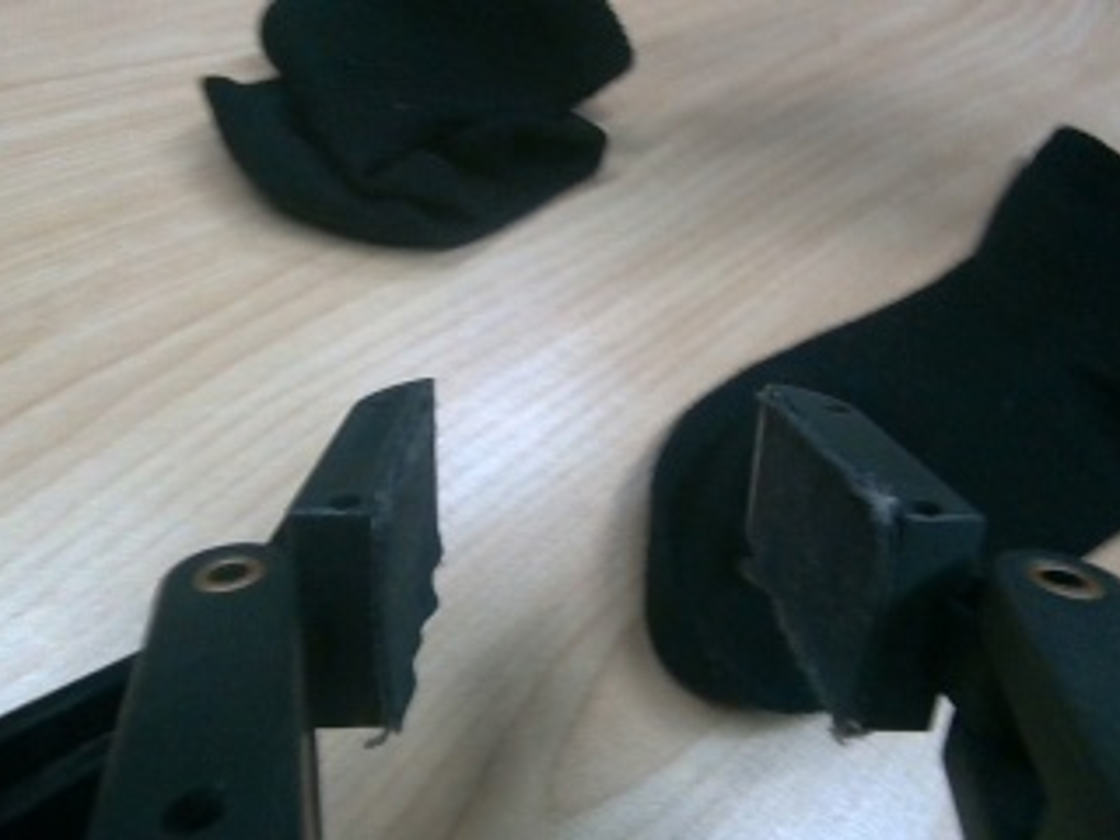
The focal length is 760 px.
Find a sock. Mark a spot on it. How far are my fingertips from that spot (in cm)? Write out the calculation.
Where the fingertips would meet: pixel (593, 471), depth ≈ 11.4 cm
Sock: pixel (411, 134), depth ≈ 18.8 cm
Forward = object depth - fingertip depth = 18.8 - 11.4 = 7.4 cm
Right of the fingertips ≈ -3.9 cm
Down from the fingertips ≈ -7.8 cm
Distance = √(forward² + right² + down²) = √(7.4² + (-3.9)² + (-7.8)²) = 11.4 cm
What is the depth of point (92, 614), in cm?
12.6
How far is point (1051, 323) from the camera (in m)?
0.217
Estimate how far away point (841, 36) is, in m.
0.318
